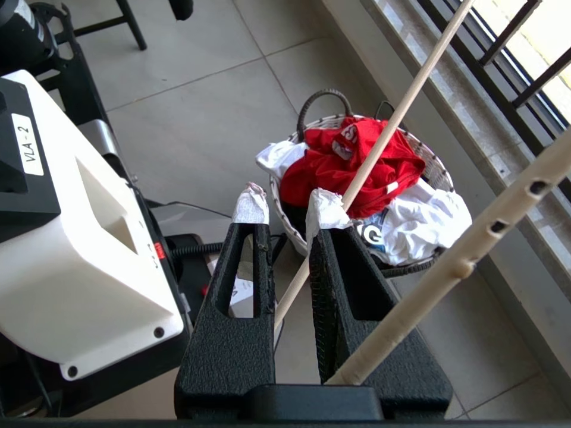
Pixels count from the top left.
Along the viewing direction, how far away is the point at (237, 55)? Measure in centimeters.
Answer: 129.8 cm
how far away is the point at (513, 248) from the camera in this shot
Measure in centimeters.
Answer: 94.1 cm
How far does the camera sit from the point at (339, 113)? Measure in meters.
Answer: 1.230 m
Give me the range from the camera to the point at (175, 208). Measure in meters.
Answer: 0.856 m
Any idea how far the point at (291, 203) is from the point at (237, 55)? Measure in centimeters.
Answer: 72.9 cm
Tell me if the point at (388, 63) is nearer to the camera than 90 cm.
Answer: No
